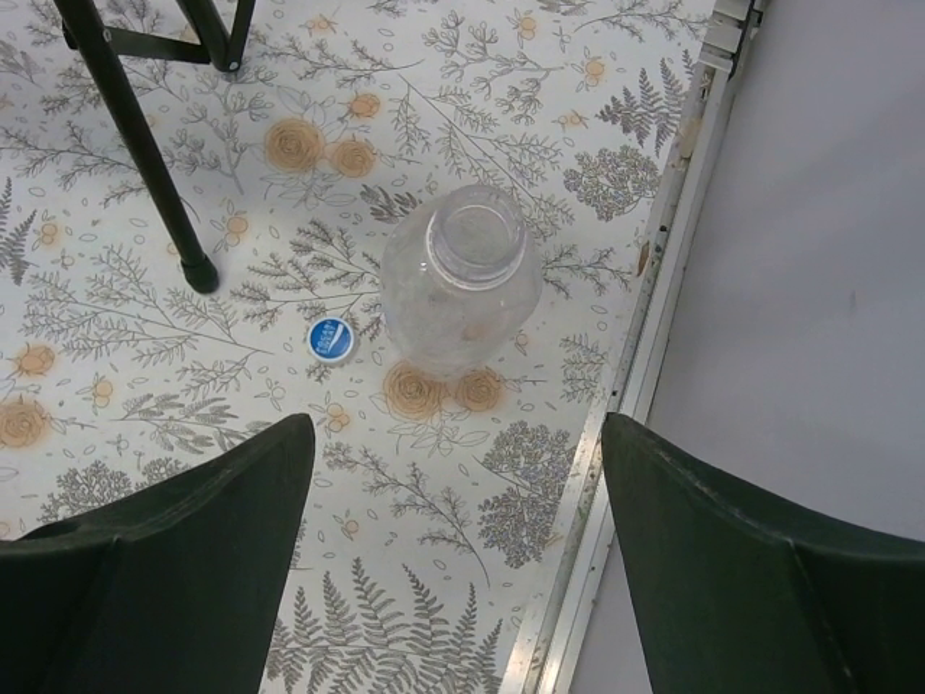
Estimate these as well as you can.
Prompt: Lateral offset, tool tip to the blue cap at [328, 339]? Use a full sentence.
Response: Relative to the jaws, the side-to-side position of the blue cap at [328, 339] is 3.2 in left.

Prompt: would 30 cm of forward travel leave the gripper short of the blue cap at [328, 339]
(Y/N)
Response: N.

